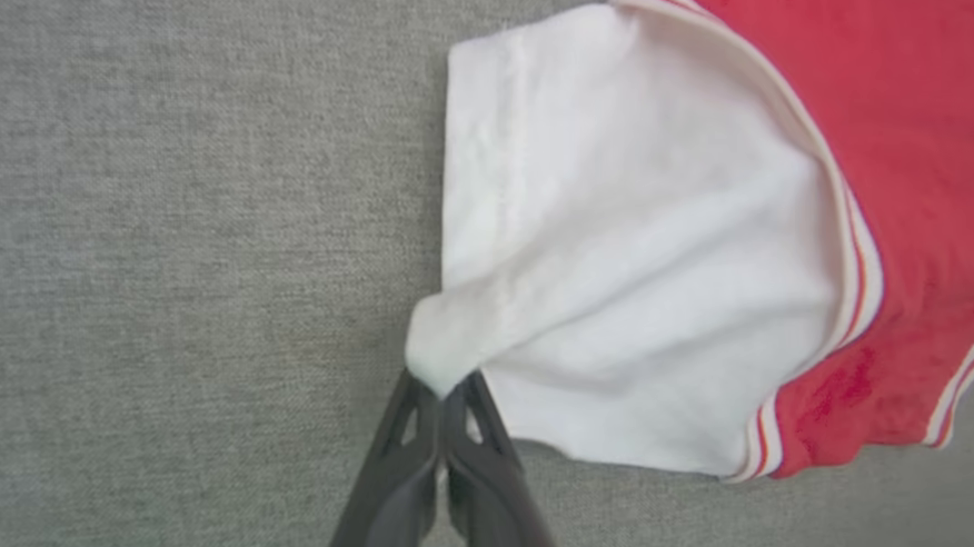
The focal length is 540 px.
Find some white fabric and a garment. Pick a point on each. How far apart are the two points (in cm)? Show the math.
White fabric: at (636, 299), depth ≈ 12.2 cm
Garment: at (789, 210), depth ≈ 12.9 cm
Difference across the image ≈ 4.6 cm
Depth difference = 12.9 - 12.2 = 0.7 cm
Straight-line distance = √(difference across the image² + depth difference²) = √(4.6² + 0.7²) = 4.7 cm
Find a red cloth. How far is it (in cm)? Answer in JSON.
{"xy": [952, 60], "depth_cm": 17.7}
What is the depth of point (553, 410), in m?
0.128
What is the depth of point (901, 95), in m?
0.168
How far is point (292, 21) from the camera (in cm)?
12.2
